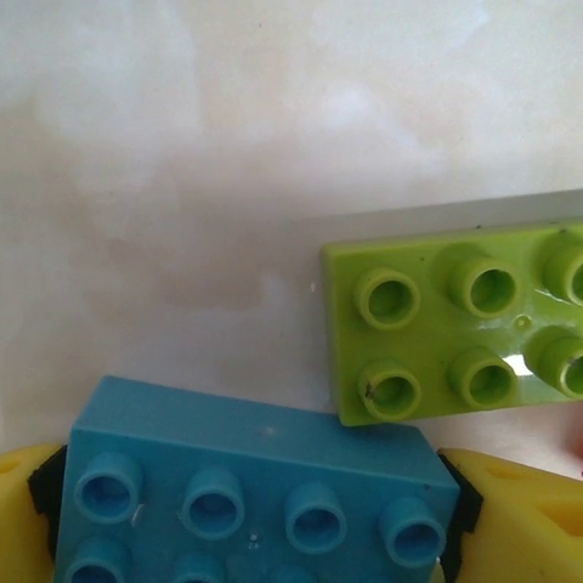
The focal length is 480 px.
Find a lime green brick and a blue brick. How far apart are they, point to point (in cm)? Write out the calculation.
Lime green brick: at (492, 318), depth ≈ 7.5 cm
Blue brick: at (201, 488), depth ≈ 7.0 cm
Offset in the image plane ≈ 5.2 cm
Depth offset = 7.5 − 7.0 = 0.5 cm
Total distance = √(offset in the image plane² + depth offset²) = √(5.2² + 0.5²) = 5.2 cm
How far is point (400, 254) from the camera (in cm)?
7.6
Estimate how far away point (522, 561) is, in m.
0.063
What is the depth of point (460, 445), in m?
0.096
